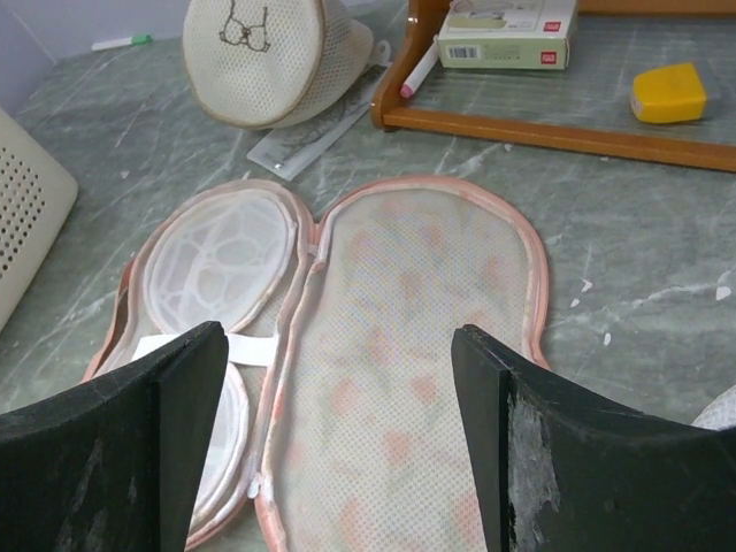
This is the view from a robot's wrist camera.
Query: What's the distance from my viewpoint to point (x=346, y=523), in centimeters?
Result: It's 31 cm away.
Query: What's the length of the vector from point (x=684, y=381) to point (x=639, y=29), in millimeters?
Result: About 329 mm apart.
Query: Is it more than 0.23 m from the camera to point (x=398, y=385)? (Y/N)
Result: Y
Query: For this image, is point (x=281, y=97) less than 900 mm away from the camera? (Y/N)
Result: Y
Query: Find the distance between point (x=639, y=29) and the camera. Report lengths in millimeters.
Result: That's 449 mm.
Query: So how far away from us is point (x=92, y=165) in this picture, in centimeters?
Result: Point (x=92, y=165) sits about 62 cm away.
